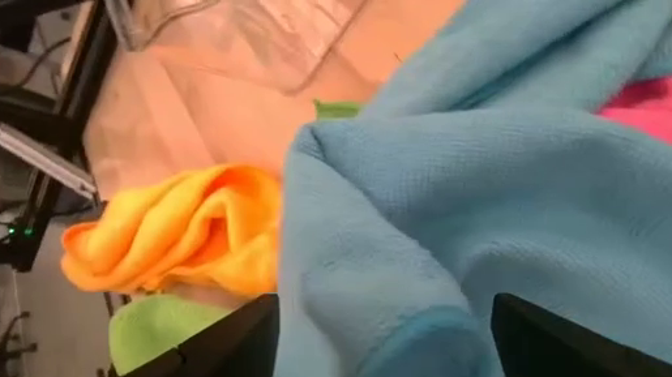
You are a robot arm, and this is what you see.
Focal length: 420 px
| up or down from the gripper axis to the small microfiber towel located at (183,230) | Down. |
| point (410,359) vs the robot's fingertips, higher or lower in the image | Lower. |
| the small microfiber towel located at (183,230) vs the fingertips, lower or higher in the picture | Higher. |
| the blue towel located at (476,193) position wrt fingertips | Right 2.8 cm, up 2.2 cm, forward 3.3 cm. |
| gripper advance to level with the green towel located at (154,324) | 14.6 cm. |
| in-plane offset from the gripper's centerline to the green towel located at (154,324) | Left 14.2 cm, down 9.6 cm. |
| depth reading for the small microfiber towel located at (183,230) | 32.8 cm. |
